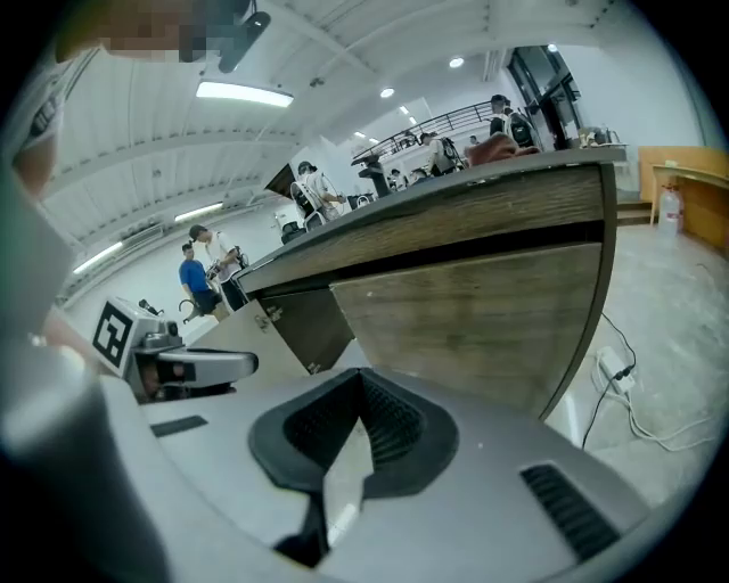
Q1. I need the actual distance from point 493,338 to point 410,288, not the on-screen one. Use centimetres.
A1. about 13.5 centimetres

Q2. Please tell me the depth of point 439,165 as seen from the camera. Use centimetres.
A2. about 250.8 centimetres

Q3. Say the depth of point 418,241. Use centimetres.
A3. about 18.0 centimetres

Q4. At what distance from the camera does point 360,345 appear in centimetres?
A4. about 33.9 centimetres

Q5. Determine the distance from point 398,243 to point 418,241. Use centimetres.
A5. about 2.4 centimetres

